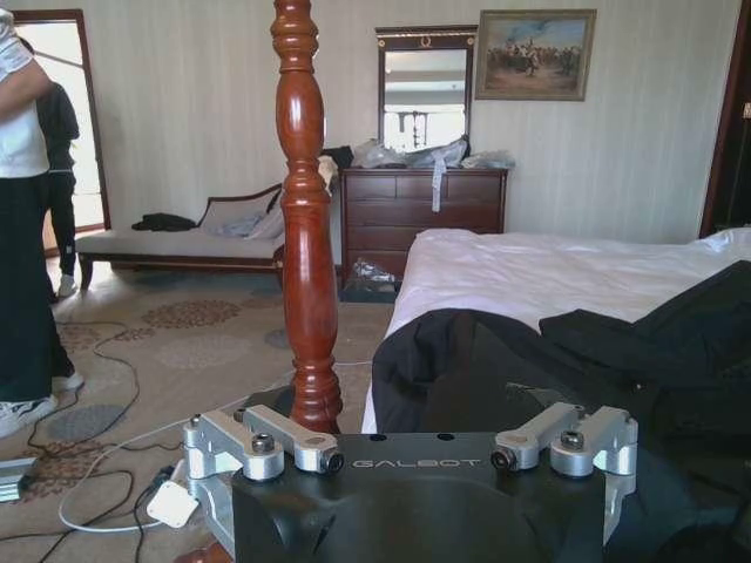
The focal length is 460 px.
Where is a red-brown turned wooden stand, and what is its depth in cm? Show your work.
Position in the image: (303, 224)
Edges: (285, 217), (327, 215)
Span in the image = √((327 - 285)² + (217 - 215)²) = 42 px
Real span ≈ 7.2 cm
Distance from the camera = focal length · real span / span in the image = 460 · 7.2 / 42 = 78.9 cm
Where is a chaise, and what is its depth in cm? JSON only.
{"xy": [177, 241], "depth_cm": 333.1}
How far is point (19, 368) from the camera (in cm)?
157.5
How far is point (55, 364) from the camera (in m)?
1.840
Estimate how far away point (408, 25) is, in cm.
348.4
